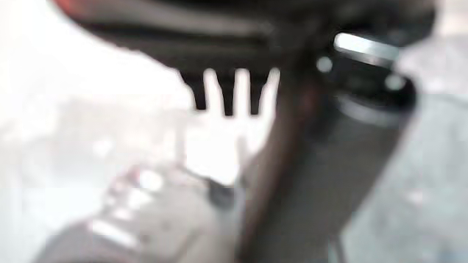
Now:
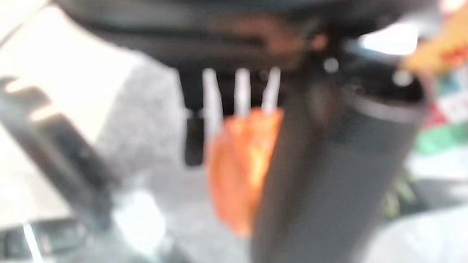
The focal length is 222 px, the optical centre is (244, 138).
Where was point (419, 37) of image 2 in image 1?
on the gripper
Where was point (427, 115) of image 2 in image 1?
on the gripper
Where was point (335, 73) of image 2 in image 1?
on the gripper
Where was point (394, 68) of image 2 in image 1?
on the gripper
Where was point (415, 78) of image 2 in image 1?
on the gripper
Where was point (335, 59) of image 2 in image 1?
on the gripper
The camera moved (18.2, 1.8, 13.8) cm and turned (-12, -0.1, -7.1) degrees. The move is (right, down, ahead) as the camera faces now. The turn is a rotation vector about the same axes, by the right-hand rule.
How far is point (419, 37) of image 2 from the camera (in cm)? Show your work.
In image 1: it moves with the camera, so can't triangulate
Depth by eye ≈ 5.3 cm
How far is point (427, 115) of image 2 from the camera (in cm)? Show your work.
In image 1: it moves with the camera, so can't triangulate
Depth by eye ≈ 4.8 cm
